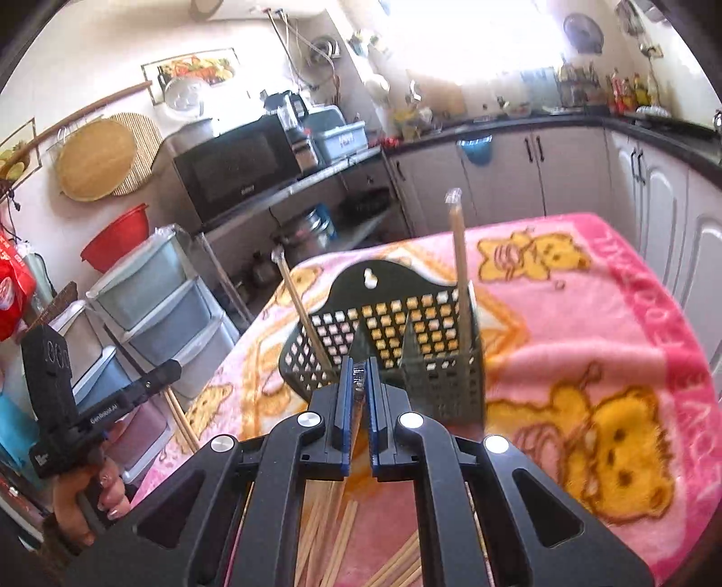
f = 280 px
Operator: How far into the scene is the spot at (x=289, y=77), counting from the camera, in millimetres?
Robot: 1316 mm.
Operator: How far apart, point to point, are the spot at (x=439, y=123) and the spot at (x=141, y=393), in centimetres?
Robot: 199 cm.
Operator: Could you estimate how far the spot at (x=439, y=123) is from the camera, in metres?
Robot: 1.54 m.
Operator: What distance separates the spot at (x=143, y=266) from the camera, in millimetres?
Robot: 602 mm.
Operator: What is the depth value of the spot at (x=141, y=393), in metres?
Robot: 0.16 m.
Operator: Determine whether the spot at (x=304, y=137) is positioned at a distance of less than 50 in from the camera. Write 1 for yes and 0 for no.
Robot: 1
